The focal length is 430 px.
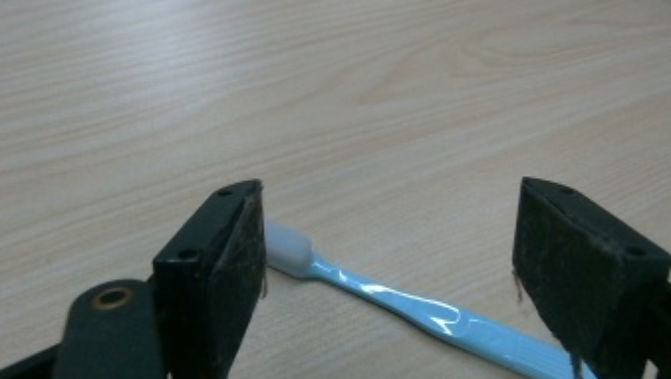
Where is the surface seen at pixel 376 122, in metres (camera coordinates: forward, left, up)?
(0.204, -0.020, 0.032)

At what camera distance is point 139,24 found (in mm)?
237

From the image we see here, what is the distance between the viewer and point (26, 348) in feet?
0.46

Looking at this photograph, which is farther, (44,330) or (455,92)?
(455,92)

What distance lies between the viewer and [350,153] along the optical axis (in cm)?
19.3

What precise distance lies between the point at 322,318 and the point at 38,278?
0.10 metres

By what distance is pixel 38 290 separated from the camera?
152 millimetres

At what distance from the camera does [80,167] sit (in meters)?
0.18

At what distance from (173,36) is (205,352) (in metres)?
0.20

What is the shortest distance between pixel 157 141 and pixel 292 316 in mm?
99

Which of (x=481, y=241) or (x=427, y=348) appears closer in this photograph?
(x=427, y=348)

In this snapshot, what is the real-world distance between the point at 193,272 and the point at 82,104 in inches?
6.76

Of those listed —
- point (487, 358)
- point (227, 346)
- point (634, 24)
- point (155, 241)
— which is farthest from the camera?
point (634, 24)

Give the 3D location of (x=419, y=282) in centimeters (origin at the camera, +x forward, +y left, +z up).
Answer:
(15.9, -3.1, -3.4)

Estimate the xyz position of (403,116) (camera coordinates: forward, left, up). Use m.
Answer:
(0.207, -0.033, 0.036)

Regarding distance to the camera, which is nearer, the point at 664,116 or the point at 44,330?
the point at 44,330

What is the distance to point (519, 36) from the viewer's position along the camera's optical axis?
248 millimetres

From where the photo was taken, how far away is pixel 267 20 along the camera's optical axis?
24.4 centimetres

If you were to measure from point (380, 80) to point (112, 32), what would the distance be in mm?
145

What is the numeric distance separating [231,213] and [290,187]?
0.10 m

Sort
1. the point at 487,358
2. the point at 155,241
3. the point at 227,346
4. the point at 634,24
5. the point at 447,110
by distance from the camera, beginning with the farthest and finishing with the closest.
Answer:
the point at 634,24
the point at 447,110
the point at 155,241
the point at 487,358
the point at 227,346

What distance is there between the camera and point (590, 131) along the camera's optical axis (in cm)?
20.7

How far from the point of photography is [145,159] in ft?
0.61
